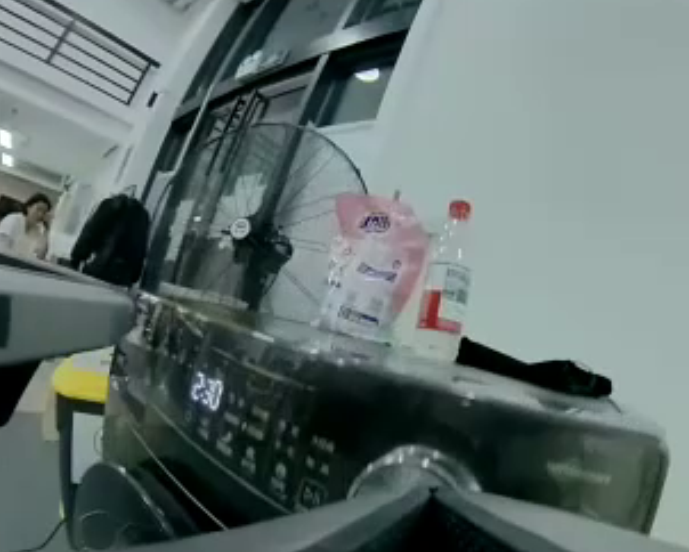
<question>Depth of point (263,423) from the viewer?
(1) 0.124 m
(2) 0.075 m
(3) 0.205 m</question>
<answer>3</answer>
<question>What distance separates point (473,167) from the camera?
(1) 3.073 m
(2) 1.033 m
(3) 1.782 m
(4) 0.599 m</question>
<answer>2</answer>
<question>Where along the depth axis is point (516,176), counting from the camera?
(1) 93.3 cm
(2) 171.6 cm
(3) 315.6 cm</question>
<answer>1</answer>
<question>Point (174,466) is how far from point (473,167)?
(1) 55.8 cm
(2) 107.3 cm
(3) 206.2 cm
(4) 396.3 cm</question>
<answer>2</answer>
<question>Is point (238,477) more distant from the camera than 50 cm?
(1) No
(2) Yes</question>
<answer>1</answer>
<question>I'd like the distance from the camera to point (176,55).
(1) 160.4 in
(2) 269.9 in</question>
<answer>1</answer>
